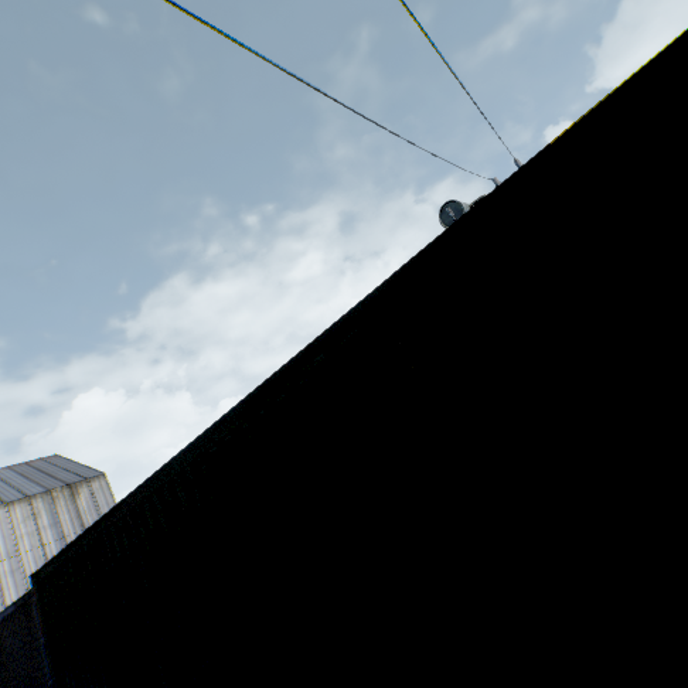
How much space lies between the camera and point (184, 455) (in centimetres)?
482

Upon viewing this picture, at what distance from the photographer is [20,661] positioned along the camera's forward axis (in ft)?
42.9

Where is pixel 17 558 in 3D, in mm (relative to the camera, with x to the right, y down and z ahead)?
(-23612, 15255, 33667)

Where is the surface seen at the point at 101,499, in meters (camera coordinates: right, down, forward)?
(-20.70, 12.92, 39.32)

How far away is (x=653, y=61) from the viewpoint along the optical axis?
189cm

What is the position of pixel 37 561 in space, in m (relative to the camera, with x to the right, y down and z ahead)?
(-22.50, 15.68, 34.18)

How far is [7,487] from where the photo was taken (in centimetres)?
3924

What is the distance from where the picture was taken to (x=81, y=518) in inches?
1478

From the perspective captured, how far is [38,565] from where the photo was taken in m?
34.1

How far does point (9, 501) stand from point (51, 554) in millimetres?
5355

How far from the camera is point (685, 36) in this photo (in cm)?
181

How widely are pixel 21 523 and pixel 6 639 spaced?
26.1m

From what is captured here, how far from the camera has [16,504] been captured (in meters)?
35.7

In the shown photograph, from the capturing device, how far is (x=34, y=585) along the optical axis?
8.81 metres
